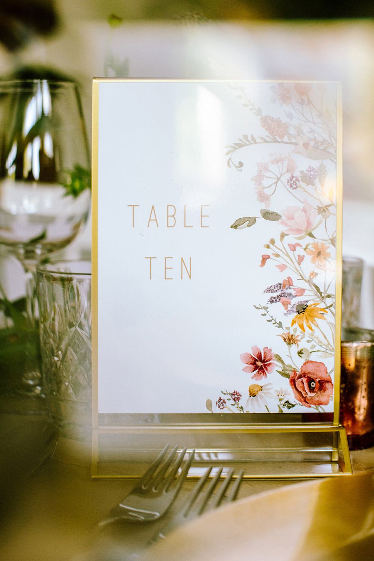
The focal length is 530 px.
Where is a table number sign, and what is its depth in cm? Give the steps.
Location: (215, 253)
Edge pixels: (213, 424), (218, 82)
Span in pixels = √((218 - 213)² + (424 - 82)²) = 342 px
Physical span ≈ 18.4 cm
Depth = focal length · physical span / span in pixels = 530 · 18.4 / 342 = 28.5 cm
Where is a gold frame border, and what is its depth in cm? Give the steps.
Location: (338, 279)
Edge pixels: (203, 80), (290, 475)
Span in pixels = √((290 - 203)² + (475 - 80)²) = 404 px
Physical span ≈ 21.7 cm
Depth = focal length · physical span / span in pixels = 530 · 21.7 / 404 = 28.5 cm
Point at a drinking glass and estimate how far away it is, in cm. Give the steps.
Location: (67, 346)
Edge pixels: (61, 262), (73, 440)
Span in pixels = √((73 - 61)² + (440 - 262)²) = 178 px
Physical span ≈ 10.7 cm
Depth = focal length · physical span / span in pixels = 530 · 10.7 / 178 = 31.9 cm
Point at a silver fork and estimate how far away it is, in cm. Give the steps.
Location: (153, 489)
Edge pixels: (101, 527), (192, 450)
Span in pixels = √((192 - 101)² + (527 - 450)²) = 119 px
Physical span ≈ 5.5 cm
Depth = focal length · physical span / span in pixels = 530 · 5.5 / 119 = 24.5 cm
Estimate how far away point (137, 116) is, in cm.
28.0
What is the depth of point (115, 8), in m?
0.418
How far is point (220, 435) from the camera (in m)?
0.286
